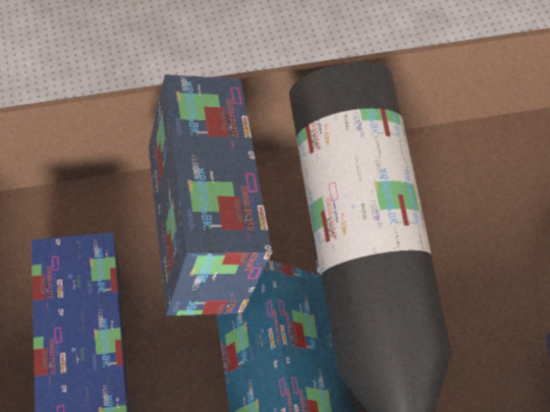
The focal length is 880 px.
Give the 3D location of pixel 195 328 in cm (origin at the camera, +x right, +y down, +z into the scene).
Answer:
(-7.1, 10.9, 78.5)

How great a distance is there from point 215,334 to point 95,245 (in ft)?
0.428

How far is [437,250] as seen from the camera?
2.667 feet

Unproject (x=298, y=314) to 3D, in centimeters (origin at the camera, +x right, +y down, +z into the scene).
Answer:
(1.9, 8.5, 68.9)

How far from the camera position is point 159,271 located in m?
0.816

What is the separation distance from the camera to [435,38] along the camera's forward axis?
1.892 m

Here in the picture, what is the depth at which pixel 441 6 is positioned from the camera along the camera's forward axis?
1.937 metres

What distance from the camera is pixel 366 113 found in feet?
2.234

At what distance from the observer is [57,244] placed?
752 millimetres

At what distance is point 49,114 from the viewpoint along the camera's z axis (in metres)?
0.781

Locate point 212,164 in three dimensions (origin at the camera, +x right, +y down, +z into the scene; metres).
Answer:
(-0.046, -0.031, 0.655)

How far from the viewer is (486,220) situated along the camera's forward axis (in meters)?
0.827

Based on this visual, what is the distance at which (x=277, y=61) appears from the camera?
187.9cm
